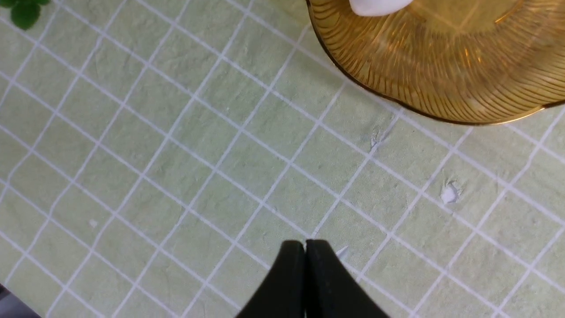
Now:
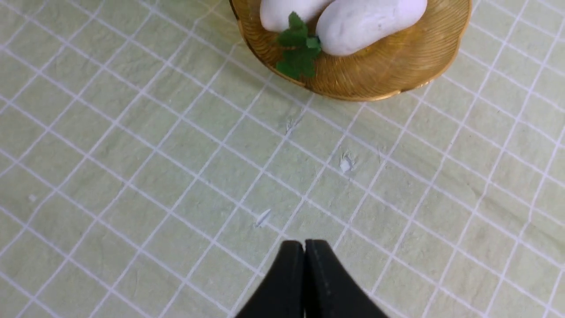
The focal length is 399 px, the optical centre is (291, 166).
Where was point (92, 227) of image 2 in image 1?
[155, 257]
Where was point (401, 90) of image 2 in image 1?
[545, 105]
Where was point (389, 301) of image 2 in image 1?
out of view
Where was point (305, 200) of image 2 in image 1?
[392, 238]
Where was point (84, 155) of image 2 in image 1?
[139, 175]
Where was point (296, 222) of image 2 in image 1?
[379, 263]
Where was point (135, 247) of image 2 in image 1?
[200, 280]
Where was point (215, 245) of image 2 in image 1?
hidden
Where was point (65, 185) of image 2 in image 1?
[124, 209]
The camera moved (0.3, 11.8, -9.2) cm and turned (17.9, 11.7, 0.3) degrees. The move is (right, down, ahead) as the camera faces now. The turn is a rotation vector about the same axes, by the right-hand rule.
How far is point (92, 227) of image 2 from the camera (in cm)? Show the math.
Same point in image 1: (155, 257)
Lens distortion: small
Without the rotation = (155, 257) rotated by (-17.9, -11.7, -0.3) degrees = (27, 424)
Shift in y = 424 − 227 = 197 px
Pixels from centre = 424 − 166 = 258 px
Depth = (focal length × move down − pixels from centre × move ahead) ÷ shift = (399 × 11.8 − 258 × (-9.2)) ÷ 197 = (4708.2 − (-2373.6)) ÷ 197 = 7081.8 ÷ 197 = 35.9 cm
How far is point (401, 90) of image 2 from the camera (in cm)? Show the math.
Same point in image 1: (545, 105)
Lens distortion: small
Without the rotation = (545, 105) rotated by (-17.9, -11.7, -0.3) degrees = (442, 230)
Shift in y = 230 − 90 = 140 px
Pixels from centre = 230 − 166 = 64 px
Depth = (focal length × move down − pixels from centre × move ahead) ÷ shift = (399 × 11.8 − 64 × (-9.2)) ÷ 140 = (4708.2 − (-588.8)) ÷ 140 = 5297 ÷ 140 = 37.8 cm
